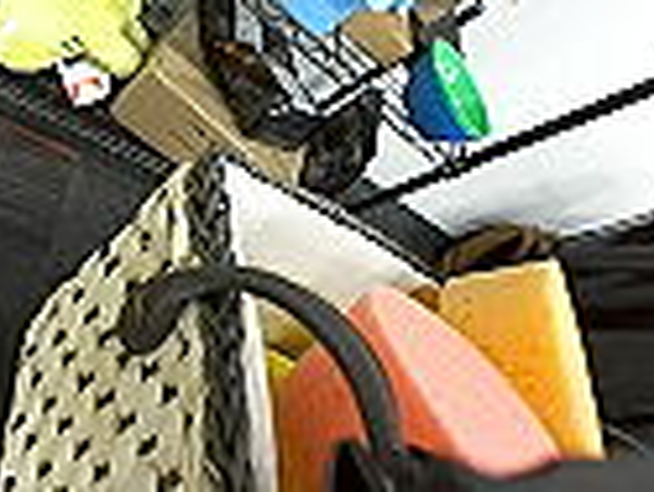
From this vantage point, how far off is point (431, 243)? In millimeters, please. 1984 millimetres
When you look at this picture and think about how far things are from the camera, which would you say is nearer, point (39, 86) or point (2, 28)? point (2, 28)
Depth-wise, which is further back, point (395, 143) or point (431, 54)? point (395, 143)
